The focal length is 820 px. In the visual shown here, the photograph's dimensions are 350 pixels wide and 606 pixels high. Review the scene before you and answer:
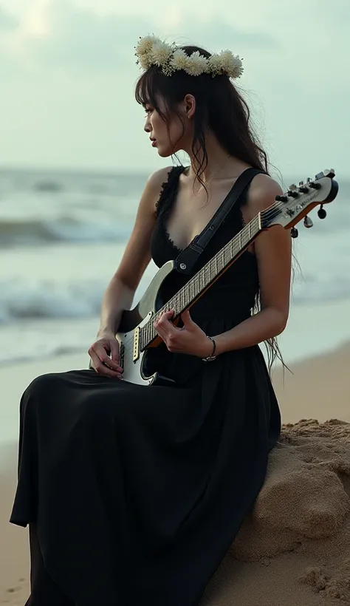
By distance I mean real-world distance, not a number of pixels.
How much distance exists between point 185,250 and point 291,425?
847 millimetres

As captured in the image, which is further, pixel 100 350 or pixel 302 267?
pixel 302 267

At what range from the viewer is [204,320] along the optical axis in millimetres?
2449

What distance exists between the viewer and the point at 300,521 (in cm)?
211

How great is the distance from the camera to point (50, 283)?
7.03m

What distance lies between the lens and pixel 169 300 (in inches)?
94.2

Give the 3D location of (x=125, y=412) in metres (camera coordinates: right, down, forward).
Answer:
(-0.13, 0.28, 2.11)

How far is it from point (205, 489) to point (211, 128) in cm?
109

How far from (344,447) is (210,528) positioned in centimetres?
56

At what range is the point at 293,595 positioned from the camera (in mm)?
2020

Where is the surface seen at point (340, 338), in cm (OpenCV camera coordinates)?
(111, 24, 550)

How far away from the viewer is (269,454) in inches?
92.4

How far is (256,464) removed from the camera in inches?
87.3

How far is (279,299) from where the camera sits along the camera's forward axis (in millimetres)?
2361

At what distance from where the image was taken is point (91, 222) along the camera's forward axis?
38.5ft

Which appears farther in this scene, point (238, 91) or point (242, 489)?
point (238, 91)

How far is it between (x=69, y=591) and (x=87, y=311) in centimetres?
426

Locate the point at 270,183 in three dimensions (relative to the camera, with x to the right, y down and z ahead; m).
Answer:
(0.28, -0.35, 2.40)

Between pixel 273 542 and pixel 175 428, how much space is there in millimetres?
392

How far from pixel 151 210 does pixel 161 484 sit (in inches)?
40.9

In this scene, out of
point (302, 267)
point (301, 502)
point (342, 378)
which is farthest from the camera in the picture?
point (302, 267)

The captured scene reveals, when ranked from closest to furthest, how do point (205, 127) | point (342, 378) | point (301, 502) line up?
point (301, 502) < point (205, 127) < point (342, 378)

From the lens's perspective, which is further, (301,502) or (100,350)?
(100,350)
